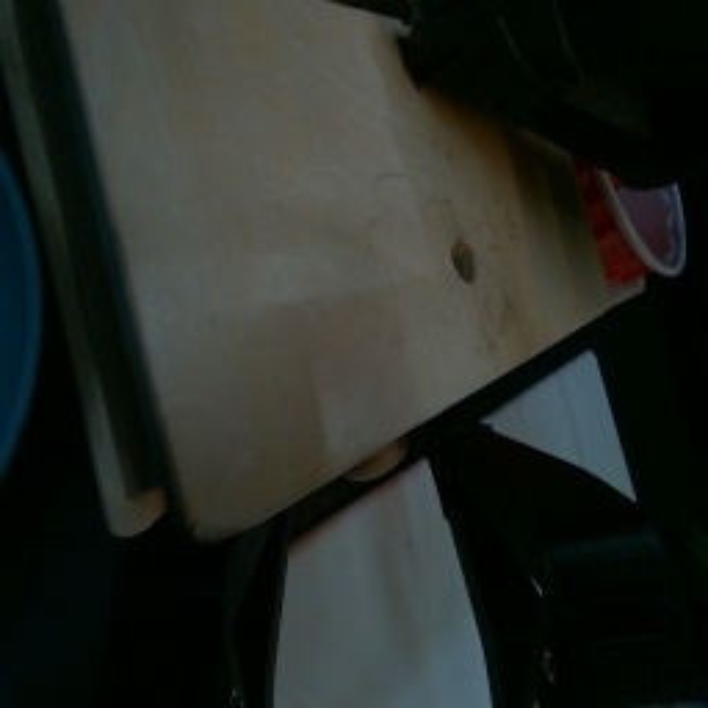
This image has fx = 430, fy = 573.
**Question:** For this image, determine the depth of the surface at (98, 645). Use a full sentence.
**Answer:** The z-distance from the camera to the surface at (98, 645) is 5.5 inches.

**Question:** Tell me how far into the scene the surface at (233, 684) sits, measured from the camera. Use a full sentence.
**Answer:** The surface at (233, 684) appears at a camera distance of 3.1 inches.

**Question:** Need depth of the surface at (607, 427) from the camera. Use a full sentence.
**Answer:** Relative to the camera, the surface at (607, 427) sits at a depth of 13.6 inches.

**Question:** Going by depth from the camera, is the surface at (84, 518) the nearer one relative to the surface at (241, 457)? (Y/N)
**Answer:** N

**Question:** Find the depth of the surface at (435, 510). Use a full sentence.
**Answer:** Measured from the camera, the surface at (435, 510) is 9.2 inches away.

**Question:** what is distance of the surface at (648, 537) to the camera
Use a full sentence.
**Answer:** The surface at (648, 537) appears at a camera distance of 2.9 inches.

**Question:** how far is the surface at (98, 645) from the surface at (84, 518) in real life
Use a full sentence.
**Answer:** The distance of the surface at (84, 518) from the surface at (98, 645) is about 1.2 inches.

